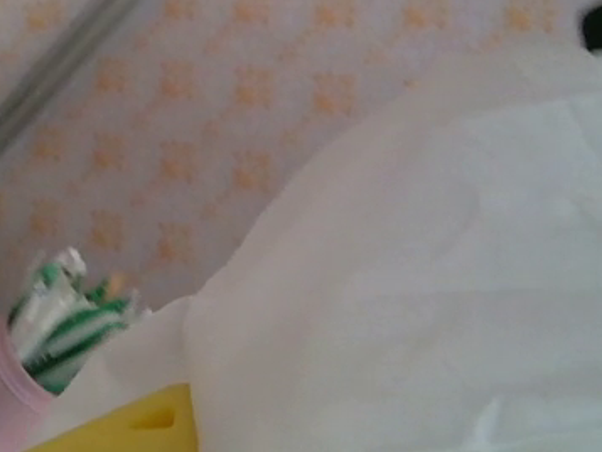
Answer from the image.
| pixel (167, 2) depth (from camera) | 75 cm. |
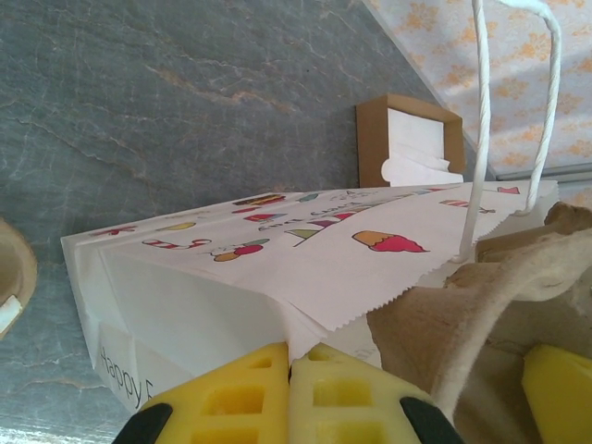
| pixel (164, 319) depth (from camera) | 15 cm. |
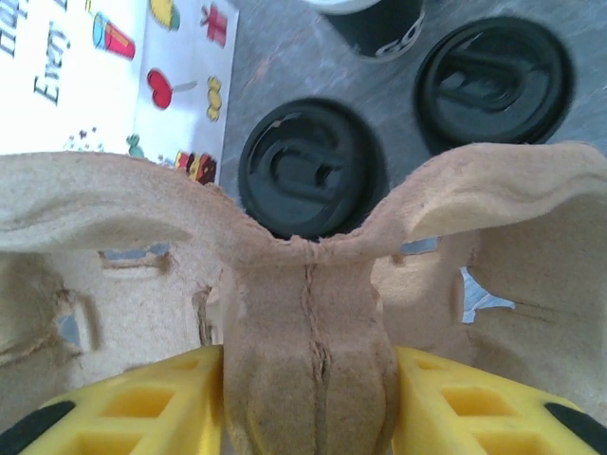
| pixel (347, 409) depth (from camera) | 7 cm. |
